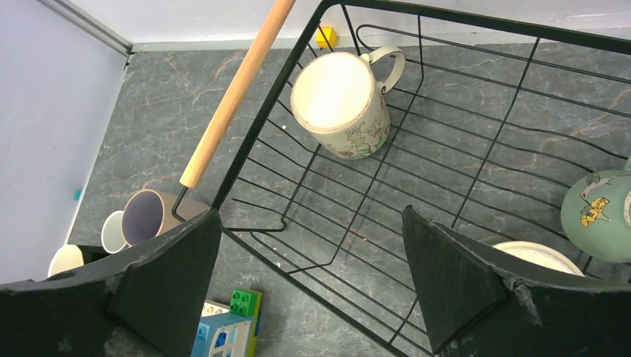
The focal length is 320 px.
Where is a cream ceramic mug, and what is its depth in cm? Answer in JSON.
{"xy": [338, 104], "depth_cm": 35.8}
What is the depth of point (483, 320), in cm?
7.8
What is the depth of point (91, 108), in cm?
76.9
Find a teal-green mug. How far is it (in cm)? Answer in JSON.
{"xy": [597, 201], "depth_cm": 29.9}
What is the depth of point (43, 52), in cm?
66.5
